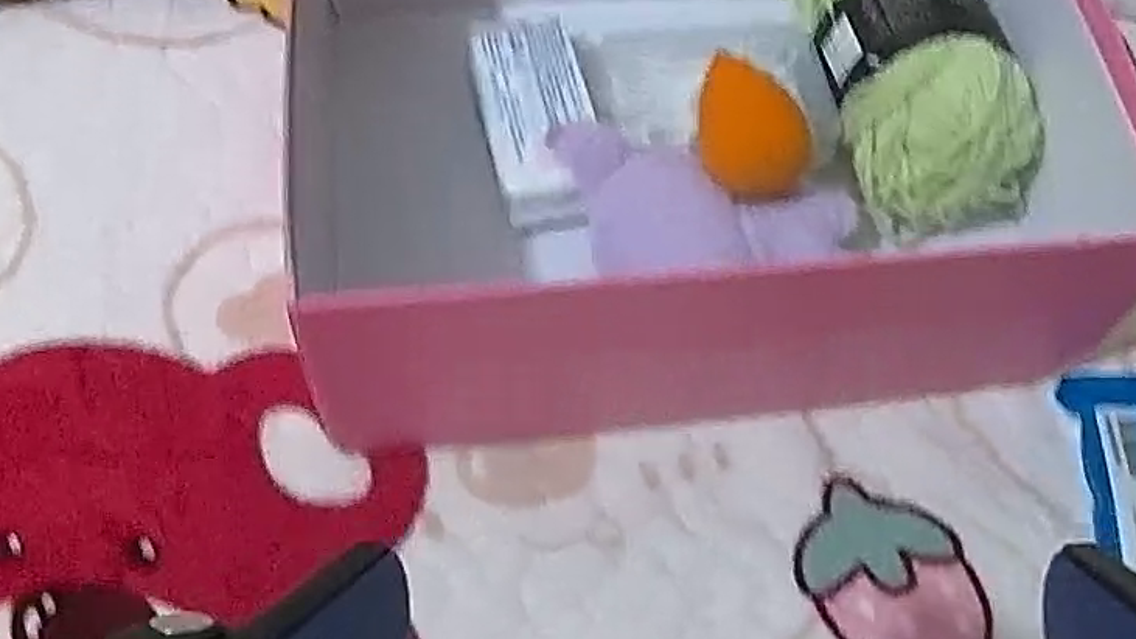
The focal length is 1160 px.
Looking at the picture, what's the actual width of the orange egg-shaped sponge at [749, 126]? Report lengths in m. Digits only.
0.049

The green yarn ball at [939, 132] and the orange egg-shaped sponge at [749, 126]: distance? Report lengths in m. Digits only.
0.075

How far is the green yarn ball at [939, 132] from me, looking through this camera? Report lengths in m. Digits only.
0.431

